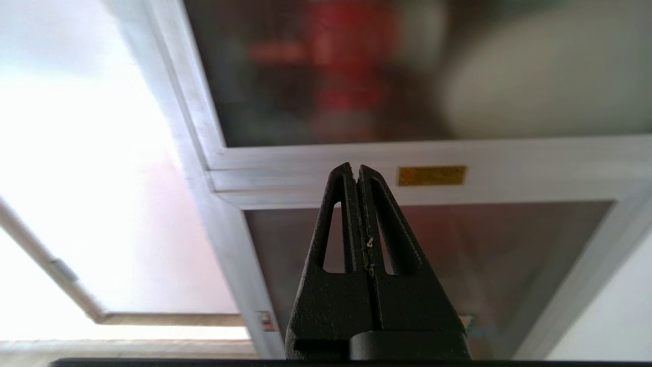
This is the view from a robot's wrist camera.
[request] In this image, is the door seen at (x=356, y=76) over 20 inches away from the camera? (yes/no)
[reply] no
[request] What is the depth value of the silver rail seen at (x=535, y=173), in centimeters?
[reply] 44.6 centimeters
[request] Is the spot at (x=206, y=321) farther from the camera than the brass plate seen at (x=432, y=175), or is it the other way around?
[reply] the spot at (x=206, y=321)
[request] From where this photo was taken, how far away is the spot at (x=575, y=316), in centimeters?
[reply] 68.1 centimeters
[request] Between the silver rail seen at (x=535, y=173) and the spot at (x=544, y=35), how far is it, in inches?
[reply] 7.3 inches
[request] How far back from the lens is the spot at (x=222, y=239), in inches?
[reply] 22.0 inches
